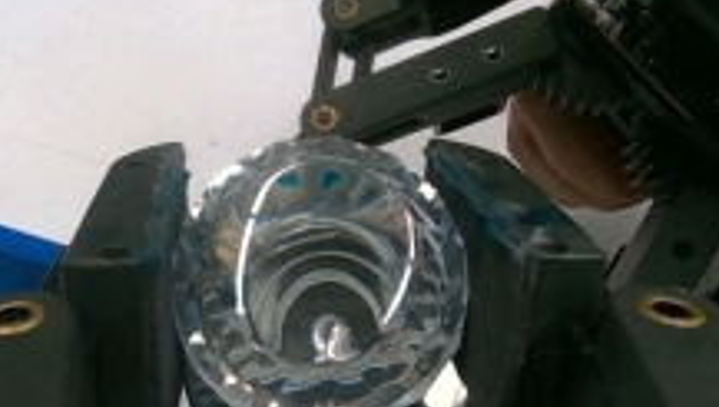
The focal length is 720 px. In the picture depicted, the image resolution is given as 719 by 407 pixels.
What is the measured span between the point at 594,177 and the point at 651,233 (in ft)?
0.10

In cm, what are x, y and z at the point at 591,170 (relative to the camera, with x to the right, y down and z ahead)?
(4.9, -0.7, 16.1)

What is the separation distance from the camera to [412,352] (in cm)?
9.0

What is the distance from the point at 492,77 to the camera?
13.9 cm

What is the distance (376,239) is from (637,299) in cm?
3.1

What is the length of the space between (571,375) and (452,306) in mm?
16

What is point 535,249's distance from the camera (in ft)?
0.27

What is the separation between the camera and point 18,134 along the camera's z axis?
266mm

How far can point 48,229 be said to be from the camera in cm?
23.8

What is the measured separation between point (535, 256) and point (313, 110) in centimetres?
7.3

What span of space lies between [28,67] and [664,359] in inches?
11.34

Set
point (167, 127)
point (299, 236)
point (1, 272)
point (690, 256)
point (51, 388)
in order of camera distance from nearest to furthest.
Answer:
1. point (51, 388)
2. point (299, 236)
3. point (690, 256)
4. point (1, 272)
5. point (167, 127)

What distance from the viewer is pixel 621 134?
157 millimetres

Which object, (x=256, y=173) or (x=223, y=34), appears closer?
(x=256, y=173)

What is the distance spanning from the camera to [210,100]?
0.30 m

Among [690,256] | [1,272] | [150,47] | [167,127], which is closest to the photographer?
[690,256]

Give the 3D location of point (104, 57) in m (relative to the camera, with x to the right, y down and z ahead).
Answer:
(-0.111, -0.063, 0.306)

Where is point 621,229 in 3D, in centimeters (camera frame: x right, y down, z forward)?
(9.7, 1.0, 28.3)

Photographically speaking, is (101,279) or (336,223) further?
(336,223)

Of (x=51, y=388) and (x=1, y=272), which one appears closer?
(x=51, y=388)

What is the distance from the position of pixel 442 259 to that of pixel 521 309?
15mm

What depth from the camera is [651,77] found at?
0.13 m

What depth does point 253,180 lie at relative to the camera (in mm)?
95
